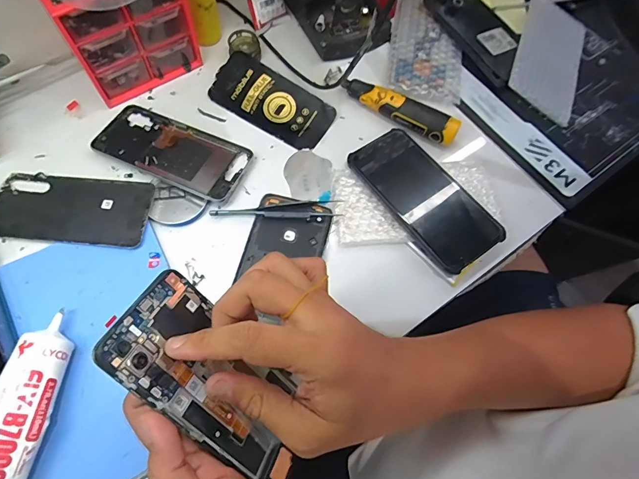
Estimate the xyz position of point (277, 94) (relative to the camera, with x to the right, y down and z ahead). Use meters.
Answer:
(-0.050, -0.172, 0.450)

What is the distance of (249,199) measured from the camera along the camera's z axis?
1.319 ft

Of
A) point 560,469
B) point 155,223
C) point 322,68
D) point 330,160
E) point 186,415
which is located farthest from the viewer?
point 322,68

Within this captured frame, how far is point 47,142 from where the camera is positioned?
407 mm

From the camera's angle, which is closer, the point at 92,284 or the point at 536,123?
the point at 92,284

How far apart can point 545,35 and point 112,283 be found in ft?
2.042

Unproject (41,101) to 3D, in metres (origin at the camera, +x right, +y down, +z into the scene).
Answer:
(-0.319, -0.159, 0.424)

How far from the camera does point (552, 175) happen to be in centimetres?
44.5

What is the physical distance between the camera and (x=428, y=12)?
520 mm

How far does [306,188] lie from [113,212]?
19.7 centimetres

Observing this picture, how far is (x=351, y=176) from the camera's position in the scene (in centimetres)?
41.7

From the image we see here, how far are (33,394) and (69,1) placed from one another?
12.99 inches

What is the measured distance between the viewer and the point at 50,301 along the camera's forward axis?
33.7 centimetres

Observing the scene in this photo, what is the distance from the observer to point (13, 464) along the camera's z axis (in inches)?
10.40

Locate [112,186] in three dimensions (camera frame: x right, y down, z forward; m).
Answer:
(-0.213, -0.055, 0.385)

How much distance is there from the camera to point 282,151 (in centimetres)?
42.7

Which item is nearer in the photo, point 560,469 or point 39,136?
point 560,469

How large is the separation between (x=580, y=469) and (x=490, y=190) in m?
0.262

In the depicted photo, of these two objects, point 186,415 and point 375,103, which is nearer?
point 186,415

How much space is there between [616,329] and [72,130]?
1.843ft

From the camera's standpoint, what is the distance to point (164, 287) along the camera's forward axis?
24.0cm

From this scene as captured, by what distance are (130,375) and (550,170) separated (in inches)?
18.25

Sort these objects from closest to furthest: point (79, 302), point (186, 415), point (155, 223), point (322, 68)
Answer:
point (186, 415) → point (79, 302) → point (155, 223) → point (322, 68)
